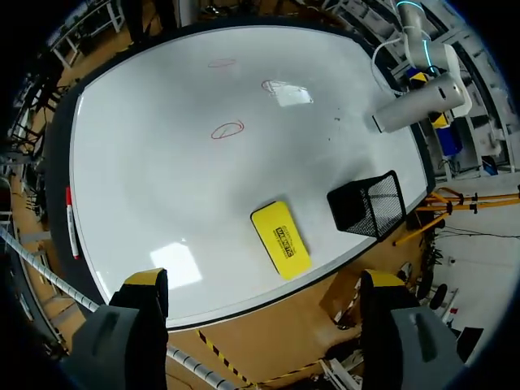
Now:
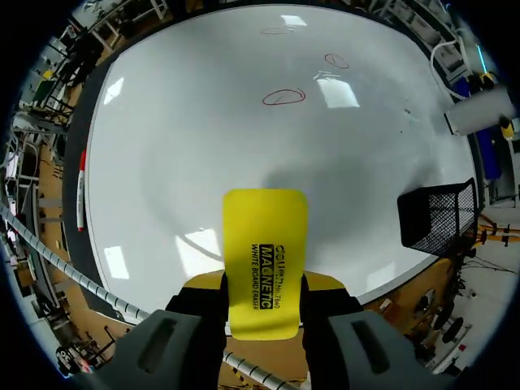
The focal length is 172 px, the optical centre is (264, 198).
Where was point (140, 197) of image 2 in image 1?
[128, 221]
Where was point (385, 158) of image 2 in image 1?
[314, 164]
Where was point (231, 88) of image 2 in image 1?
[187, 126]
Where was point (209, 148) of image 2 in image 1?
[176, 177]
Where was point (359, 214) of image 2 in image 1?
[294, 212]
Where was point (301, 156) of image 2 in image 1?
[243, 175]
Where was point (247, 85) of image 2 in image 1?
[199, 122]
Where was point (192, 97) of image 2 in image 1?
[157, 136]
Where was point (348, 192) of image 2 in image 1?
[283, 197]
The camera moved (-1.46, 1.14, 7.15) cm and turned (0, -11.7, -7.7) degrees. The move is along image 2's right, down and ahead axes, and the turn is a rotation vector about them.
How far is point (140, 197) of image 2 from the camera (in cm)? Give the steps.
In image 1: (128, 221)
Lens distortion: too large to triangulate
Depth by eye ≈ 17.3 cm
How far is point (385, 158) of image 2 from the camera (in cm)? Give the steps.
In image 1: (314, 164)
Lens distortion: too large to triangulate
Depth by eye ≈ 17.5 cm
